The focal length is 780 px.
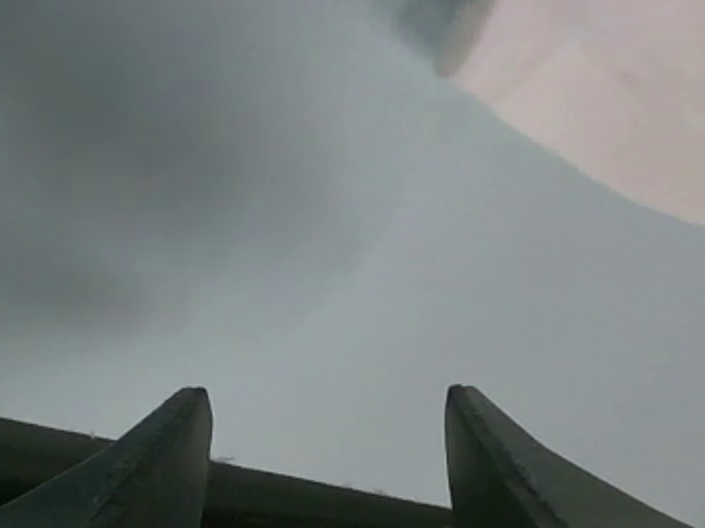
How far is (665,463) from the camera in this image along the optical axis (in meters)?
0.339

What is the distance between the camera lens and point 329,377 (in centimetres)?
20.2

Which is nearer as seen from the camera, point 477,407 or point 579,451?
point 477,407

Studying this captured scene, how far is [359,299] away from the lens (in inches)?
7.55

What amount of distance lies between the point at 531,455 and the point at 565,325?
0.142m

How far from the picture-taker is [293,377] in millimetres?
195

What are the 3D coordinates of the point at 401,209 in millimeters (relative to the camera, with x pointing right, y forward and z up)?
(11, 182, 12)

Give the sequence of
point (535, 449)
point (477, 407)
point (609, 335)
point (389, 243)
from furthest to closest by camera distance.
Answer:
point (609, 335)
point (389, 243)
point (477, 407)
point (535, 449)

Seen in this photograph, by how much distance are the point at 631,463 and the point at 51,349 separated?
0.251m

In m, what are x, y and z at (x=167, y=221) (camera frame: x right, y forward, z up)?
(-0.036, 0.154, 0.008)

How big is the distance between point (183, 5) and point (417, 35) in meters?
0.048

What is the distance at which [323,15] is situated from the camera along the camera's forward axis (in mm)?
146

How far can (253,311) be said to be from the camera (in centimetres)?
17.7

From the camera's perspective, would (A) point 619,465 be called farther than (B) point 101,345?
Yes

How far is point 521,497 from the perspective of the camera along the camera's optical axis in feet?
0.300

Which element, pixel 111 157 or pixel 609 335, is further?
pixel 609 335

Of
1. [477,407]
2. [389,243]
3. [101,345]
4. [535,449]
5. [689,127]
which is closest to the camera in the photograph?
[535,449]

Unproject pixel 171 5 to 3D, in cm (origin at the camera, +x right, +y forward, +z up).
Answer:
(-3.0, 13.2, 4.3)

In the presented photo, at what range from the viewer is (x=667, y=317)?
268mm

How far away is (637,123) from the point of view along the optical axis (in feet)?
0.671

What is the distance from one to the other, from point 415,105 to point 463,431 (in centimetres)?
7.2

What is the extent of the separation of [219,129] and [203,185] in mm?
12

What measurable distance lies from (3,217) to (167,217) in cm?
3.0
